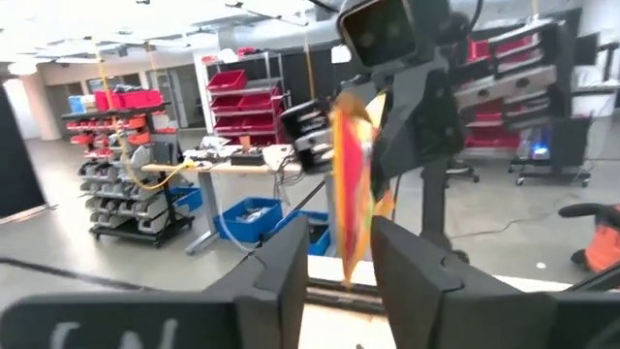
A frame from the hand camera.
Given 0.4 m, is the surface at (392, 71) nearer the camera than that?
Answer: Yes.
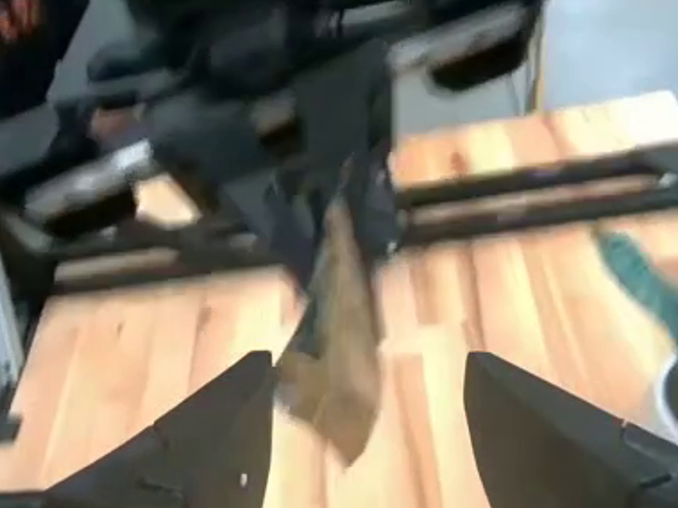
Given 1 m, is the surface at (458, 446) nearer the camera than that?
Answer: Yes.
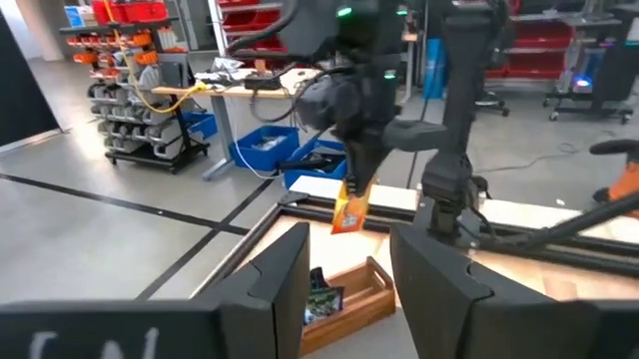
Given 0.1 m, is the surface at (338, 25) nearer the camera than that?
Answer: No.
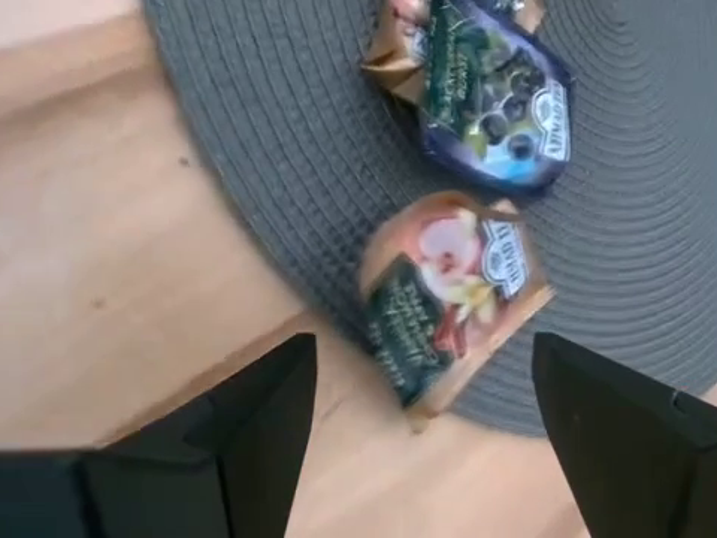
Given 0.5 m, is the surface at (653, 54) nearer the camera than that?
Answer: Yes.
